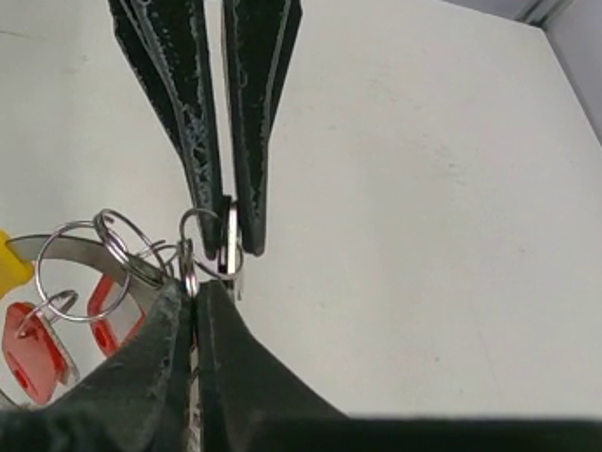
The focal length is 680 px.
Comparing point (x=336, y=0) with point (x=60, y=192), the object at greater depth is point (x=336, y=0).
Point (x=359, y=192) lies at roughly 588 mm from the camera.
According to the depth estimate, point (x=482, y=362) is 545 mm from the camera.
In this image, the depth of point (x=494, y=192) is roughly 671 mm.
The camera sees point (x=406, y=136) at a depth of 658 mm.
